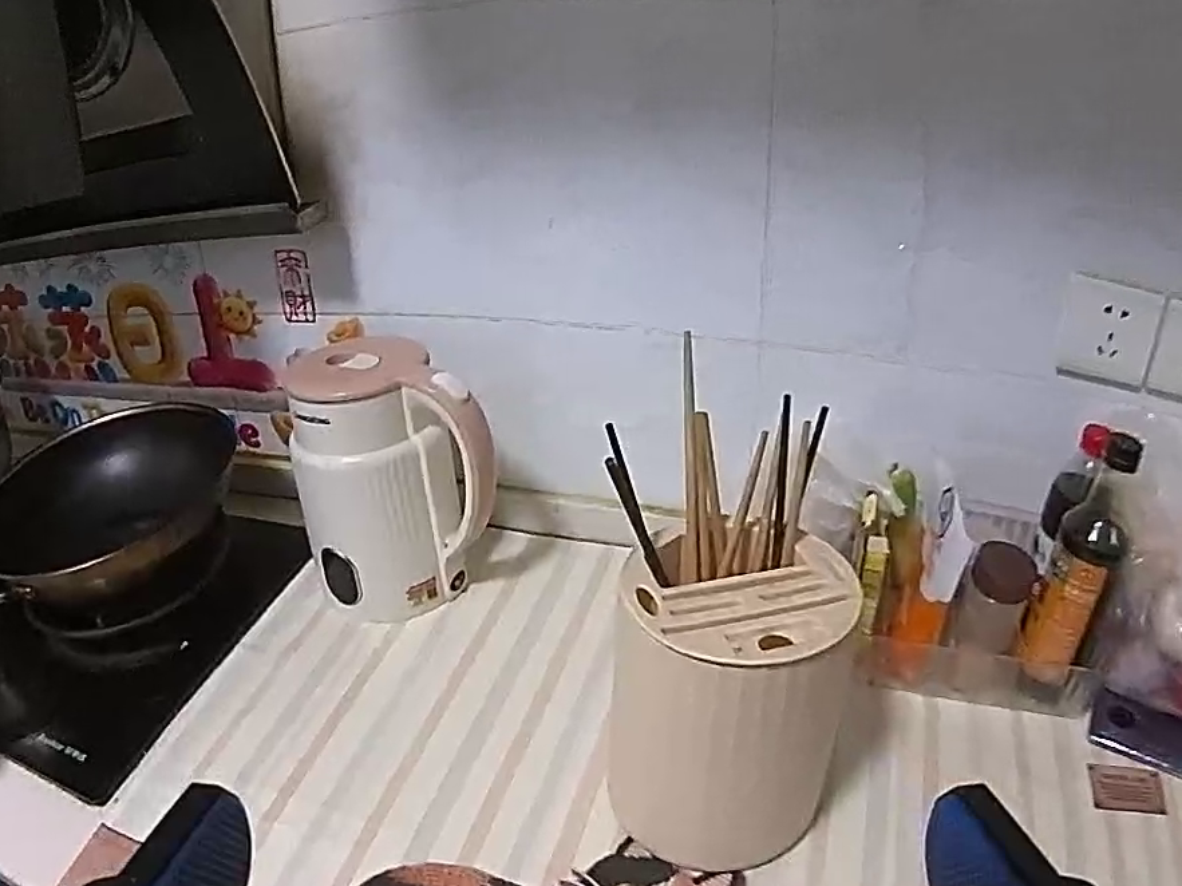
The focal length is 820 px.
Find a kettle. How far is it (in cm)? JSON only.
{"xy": [391, 499], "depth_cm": 68.1}
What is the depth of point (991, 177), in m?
0.530
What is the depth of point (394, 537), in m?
0.701
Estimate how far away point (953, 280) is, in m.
0.589
